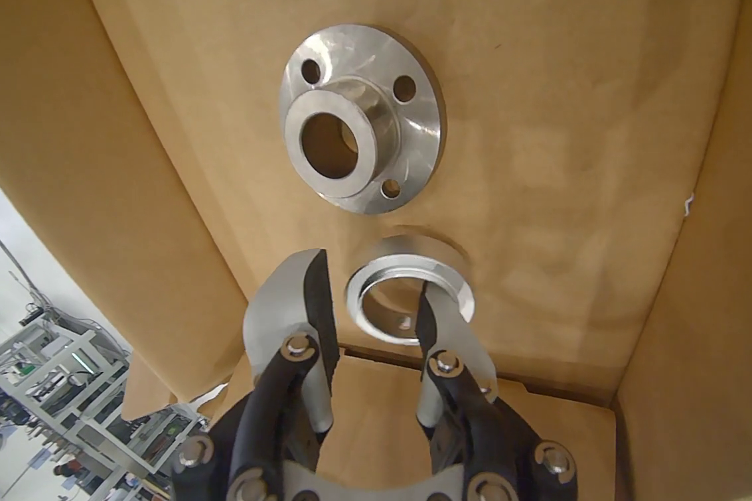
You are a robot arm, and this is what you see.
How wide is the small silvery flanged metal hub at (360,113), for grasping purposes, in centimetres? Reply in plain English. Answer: The width of the small silvery flanged metal hub at (360,113) is 4.4 centimeters.
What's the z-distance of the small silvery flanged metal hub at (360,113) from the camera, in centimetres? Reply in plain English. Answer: The depth at the small silvery flanged metal hub at (360,113) is 8.0 centimeters.
